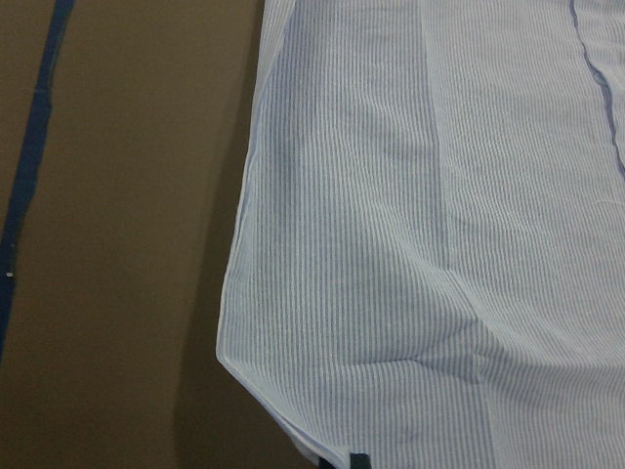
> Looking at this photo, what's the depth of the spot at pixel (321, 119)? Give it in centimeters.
26.1 centimeters
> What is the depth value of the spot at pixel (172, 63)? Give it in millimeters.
256 millimeters
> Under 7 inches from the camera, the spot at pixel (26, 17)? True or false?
False
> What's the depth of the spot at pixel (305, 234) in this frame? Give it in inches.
9.2 inches
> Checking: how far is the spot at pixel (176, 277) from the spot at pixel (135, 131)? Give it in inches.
3.2 inches
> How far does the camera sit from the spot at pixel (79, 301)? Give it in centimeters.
20.2 centimeters
